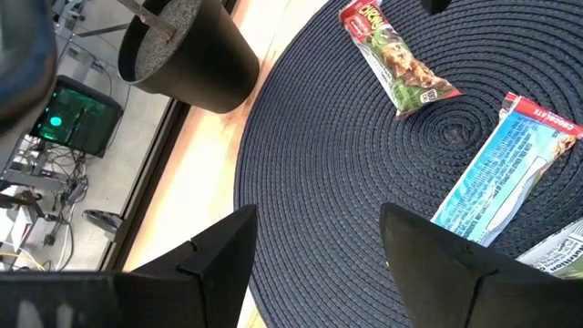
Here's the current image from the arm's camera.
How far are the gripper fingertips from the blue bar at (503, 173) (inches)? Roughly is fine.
Approx. 4 inches
